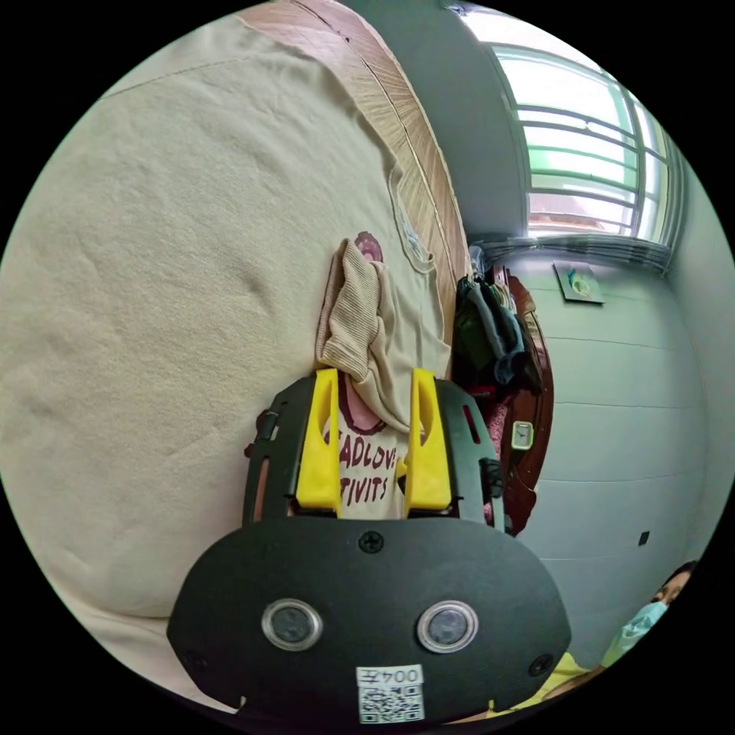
| the spot at (471, 266) depth value (m) | 1.61 |
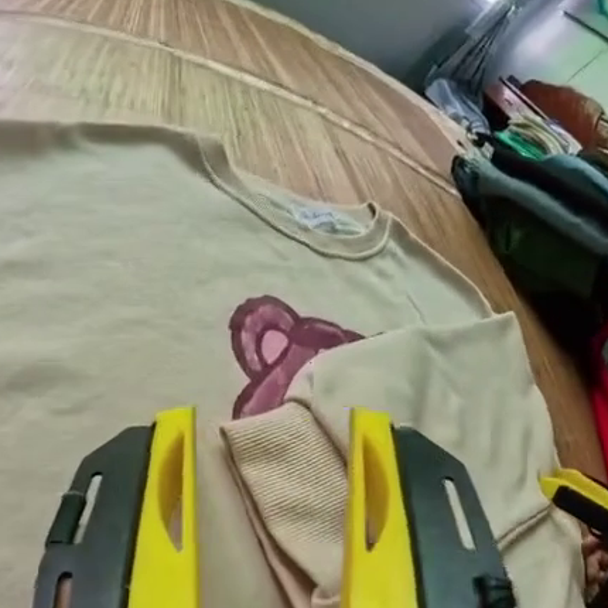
| the spot at (37, 263) depth value (m) | 0.21 |
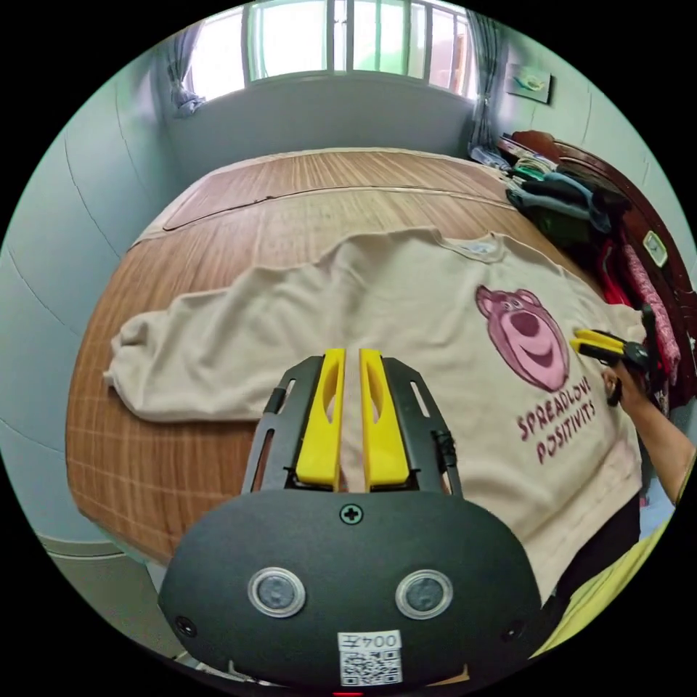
| the spot at (465, 439) depth value (m) | 0.22 |
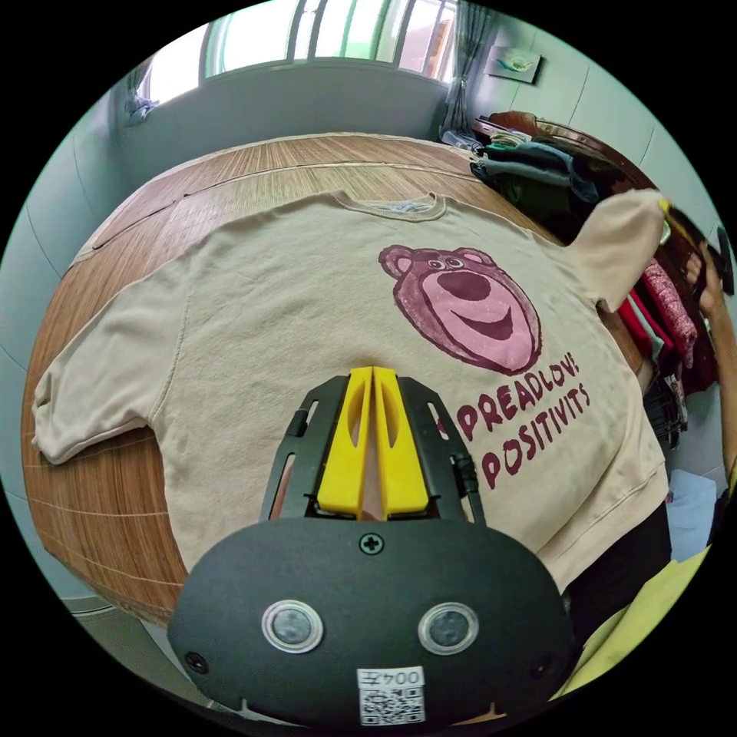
| the spot at (269, 404) depth value (m) | 0.17 |
